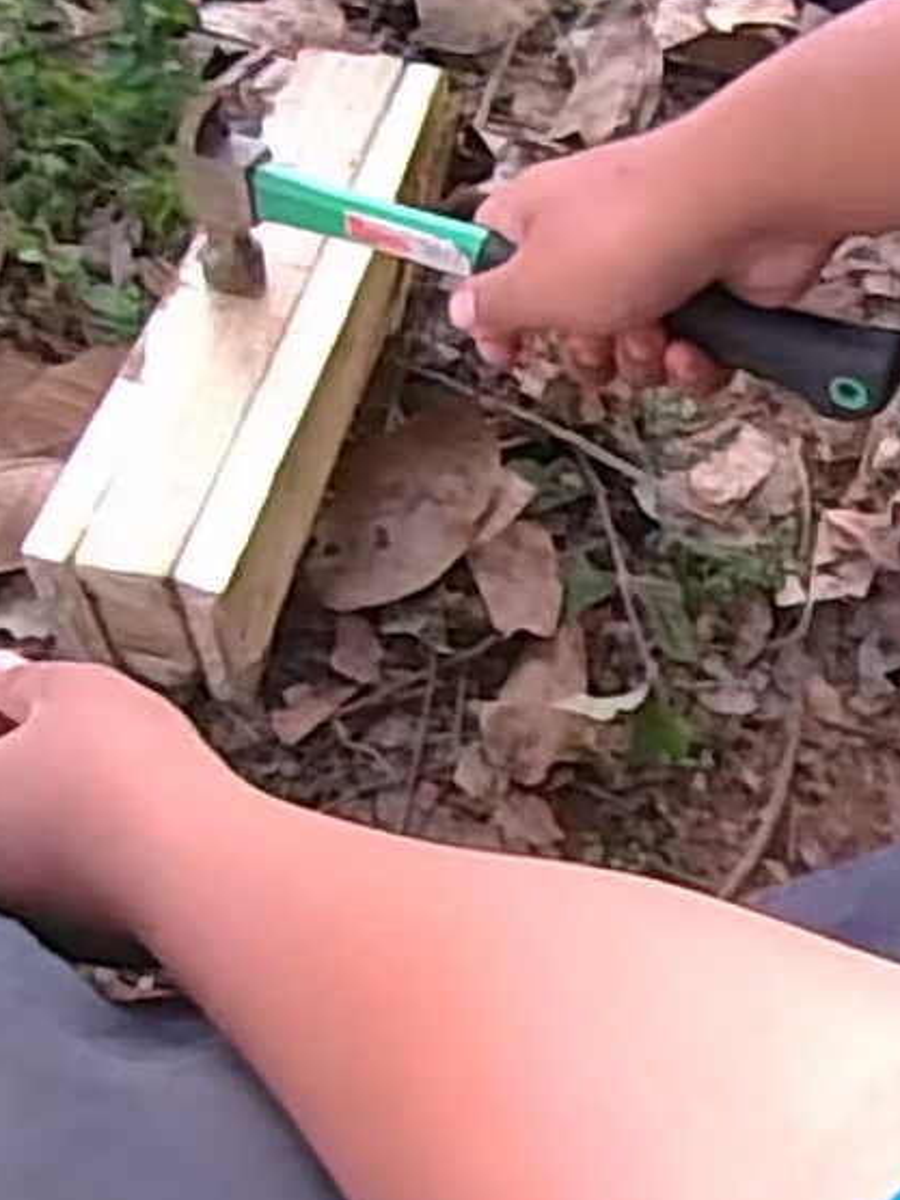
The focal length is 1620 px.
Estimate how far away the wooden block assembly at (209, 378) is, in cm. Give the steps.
Opposite edges: (356, 56), (119, 668)
Actual span ≈ 26.2 cm
Span in the image = sqrt((356 - 119)^2 + (668 - 56)^2) = 656 px
Distance = focal length * actual span / span in the image = 1620 * 26.2 / 656 = 64.7 cm
